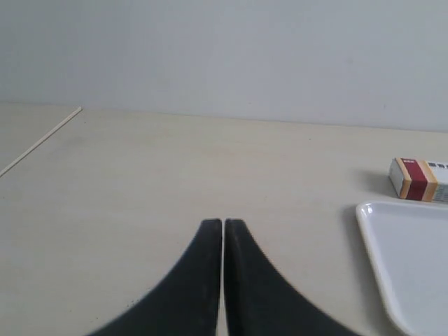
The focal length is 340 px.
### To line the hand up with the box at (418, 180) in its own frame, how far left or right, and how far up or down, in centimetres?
right by 25.4 centimetres, then down by 12.1 centimetres

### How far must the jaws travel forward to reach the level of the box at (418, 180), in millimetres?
312 millimetres

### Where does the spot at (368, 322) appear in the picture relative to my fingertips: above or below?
below

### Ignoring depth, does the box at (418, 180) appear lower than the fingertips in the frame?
no

